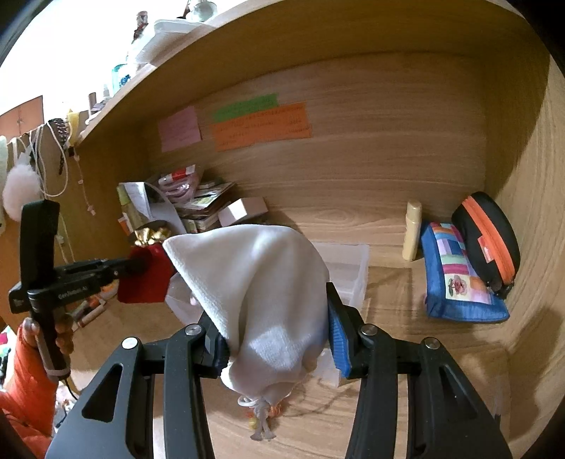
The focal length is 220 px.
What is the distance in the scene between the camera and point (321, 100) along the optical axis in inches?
11.94

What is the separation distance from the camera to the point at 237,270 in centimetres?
9.1

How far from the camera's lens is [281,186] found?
418 millimetres

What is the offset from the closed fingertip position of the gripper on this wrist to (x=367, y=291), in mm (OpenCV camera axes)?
(132, 49, 173)

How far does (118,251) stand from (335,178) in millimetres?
545

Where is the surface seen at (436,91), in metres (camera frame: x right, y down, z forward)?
(0.242, -0.220, 0.213)

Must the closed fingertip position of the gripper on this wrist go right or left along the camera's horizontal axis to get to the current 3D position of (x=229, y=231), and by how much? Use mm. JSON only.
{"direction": "left", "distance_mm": 24}

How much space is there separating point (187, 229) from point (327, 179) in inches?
11.36

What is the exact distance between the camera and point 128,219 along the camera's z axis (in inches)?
16.02

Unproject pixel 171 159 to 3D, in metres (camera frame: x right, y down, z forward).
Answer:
(-0.279, -0.195, 0.493)

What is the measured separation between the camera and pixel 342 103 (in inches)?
11.53

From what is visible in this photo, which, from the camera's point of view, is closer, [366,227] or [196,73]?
[196,73]

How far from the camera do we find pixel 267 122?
14.19 inches

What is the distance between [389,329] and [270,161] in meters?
0.345

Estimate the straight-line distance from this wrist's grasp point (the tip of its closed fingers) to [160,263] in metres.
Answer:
0.149

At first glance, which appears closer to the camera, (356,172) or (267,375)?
(267,375)

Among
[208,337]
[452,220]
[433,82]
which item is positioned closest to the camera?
[208,337]

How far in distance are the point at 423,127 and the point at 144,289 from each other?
0.436 metres

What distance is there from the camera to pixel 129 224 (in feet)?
1.358

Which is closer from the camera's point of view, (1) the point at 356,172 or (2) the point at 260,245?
(2) the point at 260,245

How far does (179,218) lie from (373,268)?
0.364 m

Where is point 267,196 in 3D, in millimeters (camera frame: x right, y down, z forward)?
(-22, -78, 441)

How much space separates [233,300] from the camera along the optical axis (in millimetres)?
84

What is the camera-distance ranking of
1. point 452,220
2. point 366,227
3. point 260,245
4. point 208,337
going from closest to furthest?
1. point 208,337
2. point 260,245
3. point 452,220
4. point 366,227

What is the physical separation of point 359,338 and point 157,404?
0.898 feet

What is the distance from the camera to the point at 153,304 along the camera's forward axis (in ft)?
1.178

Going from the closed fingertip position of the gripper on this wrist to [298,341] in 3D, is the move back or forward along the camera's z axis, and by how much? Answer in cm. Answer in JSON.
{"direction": "back", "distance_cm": 4.5}
